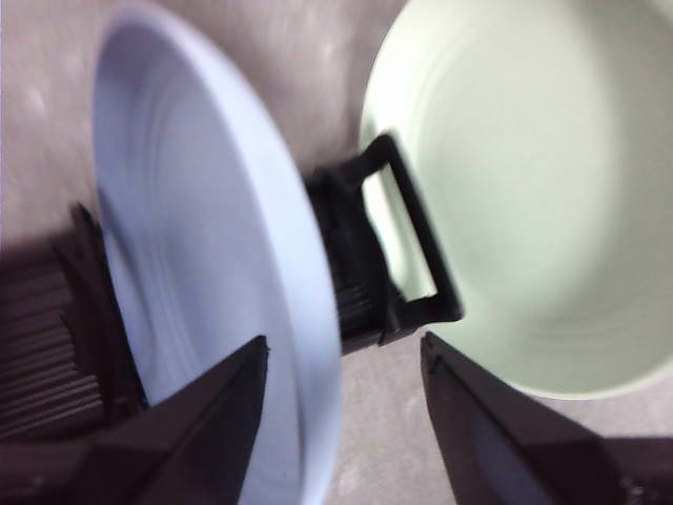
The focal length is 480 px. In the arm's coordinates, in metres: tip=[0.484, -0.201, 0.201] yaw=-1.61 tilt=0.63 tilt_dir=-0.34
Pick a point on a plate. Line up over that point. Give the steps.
Plate: pixel (213, 242)
Where the gripper would land: (348, 368)
Error right in the picture ≈ -0.040 m
Error up in the picture ≈ 0.052 m
Picture right, in the arm's axes = (cos(yaw), sin(yaw)) = (cos(-1.61), sin(-1.61)) = (-0.039, -0.999)
Picture up, in the arm's axes = (-sin(yaw), cos(yaw)) = (0.999, -0.039)
Move = error right * picture right + error up * picture up = -0.040 * (-0.039, -0.999) + 0.052 * (0.999, -0.039) = (0.054, 0.038) m
New position = tip + move = (0.484, -0.201) + (0.054, 0.038) = (0.538, -0.163) m
Length of the move = sqrt(0.054^2 + 0.038^2) = 0.066 m
Lined up before the move (within 0.02 m)? 0.066 >= 0.02, so no
